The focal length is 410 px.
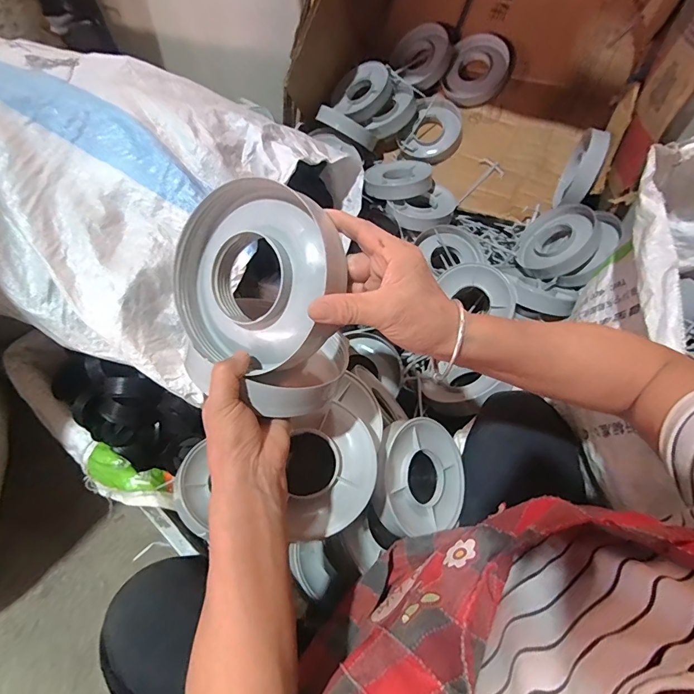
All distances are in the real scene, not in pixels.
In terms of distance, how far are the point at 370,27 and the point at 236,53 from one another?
412 millimetres

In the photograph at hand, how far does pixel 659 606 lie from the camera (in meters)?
0.20

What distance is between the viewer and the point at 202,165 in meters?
0.66

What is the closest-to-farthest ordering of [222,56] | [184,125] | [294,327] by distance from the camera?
[294,327], [184,125], [222,56]

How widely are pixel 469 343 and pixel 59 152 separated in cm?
65.2

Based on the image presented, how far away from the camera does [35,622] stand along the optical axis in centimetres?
74.7

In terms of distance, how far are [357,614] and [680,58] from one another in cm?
92.0

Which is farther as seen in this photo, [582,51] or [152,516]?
[582,51]

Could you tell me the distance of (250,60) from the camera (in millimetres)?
1169

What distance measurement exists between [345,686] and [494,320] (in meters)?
0.27

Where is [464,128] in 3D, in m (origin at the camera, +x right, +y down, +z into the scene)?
(0.288, -0.532, 1.007)

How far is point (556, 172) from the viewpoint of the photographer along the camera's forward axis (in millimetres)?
952

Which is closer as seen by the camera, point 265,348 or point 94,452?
point 265,348

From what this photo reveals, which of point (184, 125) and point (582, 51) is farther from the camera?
point (582, 51)

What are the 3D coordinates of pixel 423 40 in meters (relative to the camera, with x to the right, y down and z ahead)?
(0.192, -0.768, 1.035)

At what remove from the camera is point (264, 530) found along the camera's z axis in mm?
313

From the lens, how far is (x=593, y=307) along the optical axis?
0.63 m

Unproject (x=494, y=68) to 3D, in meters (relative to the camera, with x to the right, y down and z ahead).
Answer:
(0.354, -0.669, 0.991)

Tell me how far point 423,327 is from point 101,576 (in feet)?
2.79

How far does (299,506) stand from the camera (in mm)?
429

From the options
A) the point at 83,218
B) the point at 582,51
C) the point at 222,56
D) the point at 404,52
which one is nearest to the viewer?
the point at 83,218

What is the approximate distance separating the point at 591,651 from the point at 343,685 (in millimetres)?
150

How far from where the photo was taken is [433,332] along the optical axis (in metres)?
0.30
